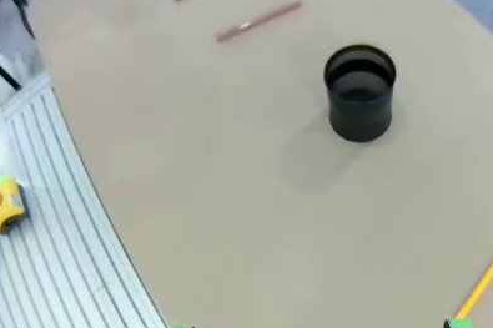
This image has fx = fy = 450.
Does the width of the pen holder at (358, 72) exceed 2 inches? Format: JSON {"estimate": true}
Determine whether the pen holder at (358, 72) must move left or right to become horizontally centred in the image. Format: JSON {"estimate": "left"}
